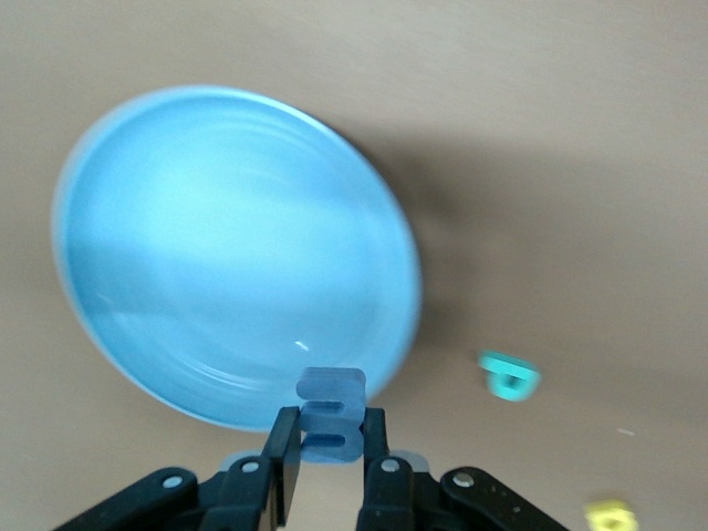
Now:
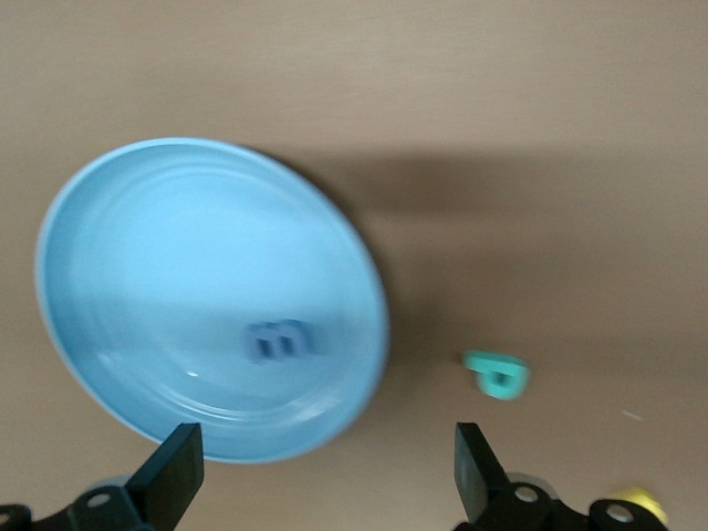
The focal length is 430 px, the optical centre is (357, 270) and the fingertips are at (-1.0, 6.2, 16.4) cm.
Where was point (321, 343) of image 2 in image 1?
[344, 325]
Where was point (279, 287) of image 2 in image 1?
[312, 264]
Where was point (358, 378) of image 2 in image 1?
[376, 364]
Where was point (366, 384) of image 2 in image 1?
[384, 371]
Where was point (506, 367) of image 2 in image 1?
[519, 371]
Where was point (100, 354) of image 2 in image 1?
[114, 308]
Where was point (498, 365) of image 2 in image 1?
[511, 368]
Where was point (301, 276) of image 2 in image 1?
[336, 256]
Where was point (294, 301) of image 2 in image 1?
[325, 281]
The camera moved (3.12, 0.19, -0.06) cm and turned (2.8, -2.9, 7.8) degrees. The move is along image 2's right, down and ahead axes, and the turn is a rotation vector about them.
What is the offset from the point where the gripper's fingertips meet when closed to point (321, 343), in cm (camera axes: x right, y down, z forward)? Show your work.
Same point in image 1: (344, 325)
Lens distortion: small
With the camera's turn undone = (344, 325) rotated by (-2.8, 2.9, -7.8) degrees = (375, 346)
Disparity in x = 375 - 321 = 54 px
Pixels from centre = 375 - 357 = 18 px
Depth = (focal length * move right - pixels from centre * move ahead) / disparity = (430 * 3.12 - 18 * (-0.06)) / 54 = (1341.6 - (-1.08)) / 54 = 1342.68 / 54 = 24.9 cm
Right of the camera = (x - centre x) * depth / focal length = (321 - 357) * 24.9 / 430 = -2.1 cm
Down from the camera = (y - centre y) * depth / focal length = (343 - 270) * 24.9 / 430 = 4.2 cm
From the fingertips = (right, down, depth) - fingertips = (-2.1, 4.2, 24.9) - (-1.0, 6.2, 16.4) = (-1.1, -2.0, 8.5) cm
Between the fingers? no
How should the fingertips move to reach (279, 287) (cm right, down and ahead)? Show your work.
Same point in image 1: (312, 264)
Lens distortion: small
With the camera's turn undone = (312, 264) rotated by (-2.8, 2.9, -7.8) degrees = (335, 290)
Disparity in x = 335 - 279 = 56 px
Pixels from centre = 335 - 357 = -22 px
Depth = (focal length * move right - pixels from centre * move ahead) / disparity = (430 * 3.12 - (-22) * (-0.06)) / 56 = (1341.6 - 1.32) / 56 = 1340.28 / 56 = 23.9 cm
Right of the camera = (x - centre x) * depth / focal length = (279 - 357) * 23.9 / 430 = -4.3 cm
Down from the camera = (y - centre y) * depth / focal length = (287 - 270) * 23.9 / 430 = 0.9 cm
From the fingertips = (right, down, depth) - fingertips = (-4.3, 0.9, 23.9) - (-1.0, 6.2, 16.4) = (-3.3, -5.3, 7.5) cm
Between the fingers? no
